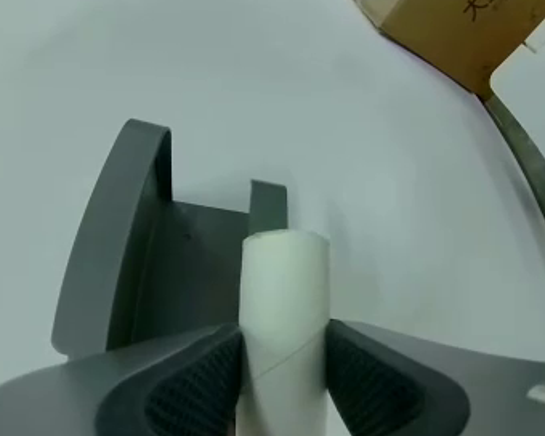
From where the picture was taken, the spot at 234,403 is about 9.2 cm away.
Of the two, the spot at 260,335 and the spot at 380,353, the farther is the spot at 260,335.
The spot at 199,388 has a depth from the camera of 6.7 cm.
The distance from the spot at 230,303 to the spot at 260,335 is 7.8 cm.
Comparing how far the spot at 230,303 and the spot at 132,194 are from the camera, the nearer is the spot at 132,194.
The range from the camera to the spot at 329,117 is 29.6 cm.
